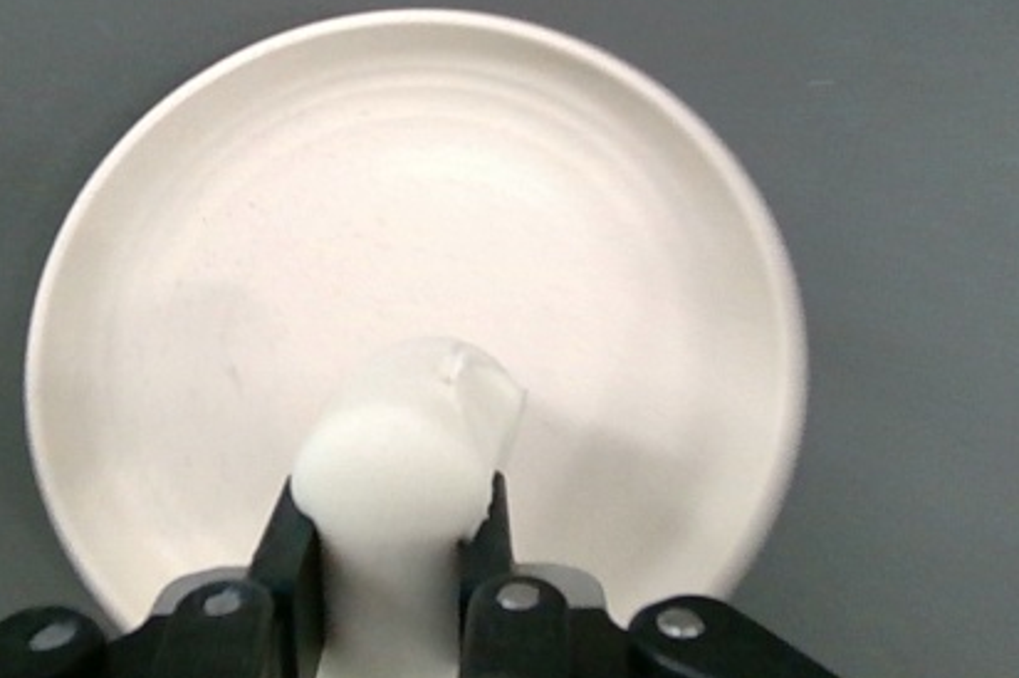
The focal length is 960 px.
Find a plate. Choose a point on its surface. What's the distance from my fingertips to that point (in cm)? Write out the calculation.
Where the fingertips would meet: at (397, 571), depth ≈ 16.4 cm
Plate: at (377, 179), depth ≈ 24.9 cm
Forward = object depth - fingertip depth = 24.9 - 16.4 = 8.5 cm
Right of the fingertips ≈ -1.1 cm
Down from the fingertips ≈ -7.0 cm
Distance = √(forward² + right² + down²) = √(8.5² + (-1.1)² + (-7.0)²) = 11.1 cm
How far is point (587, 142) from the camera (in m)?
0.252
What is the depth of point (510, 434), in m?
0.170
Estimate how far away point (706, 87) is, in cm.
25.7
